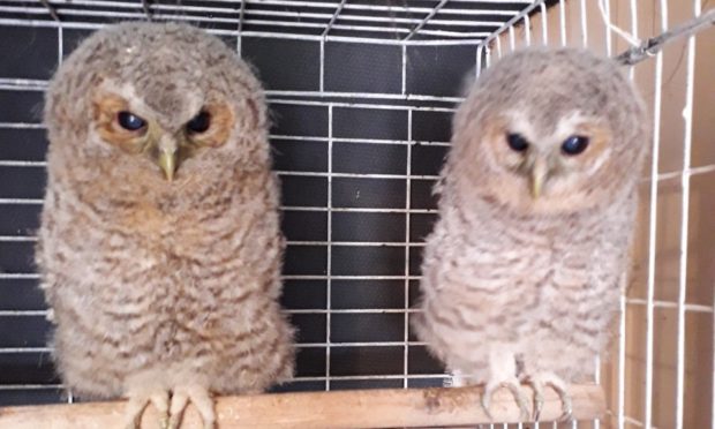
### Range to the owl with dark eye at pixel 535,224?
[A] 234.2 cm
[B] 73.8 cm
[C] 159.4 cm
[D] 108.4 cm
B

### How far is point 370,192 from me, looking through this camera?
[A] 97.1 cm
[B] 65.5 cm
A

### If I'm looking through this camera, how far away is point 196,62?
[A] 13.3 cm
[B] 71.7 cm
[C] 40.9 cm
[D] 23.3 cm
B

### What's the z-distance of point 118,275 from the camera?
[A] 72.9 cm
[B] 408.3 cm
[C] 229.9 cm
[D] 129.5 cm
A

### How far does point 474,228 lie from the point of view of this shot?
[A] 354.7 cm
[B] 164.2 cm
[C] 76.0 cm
C

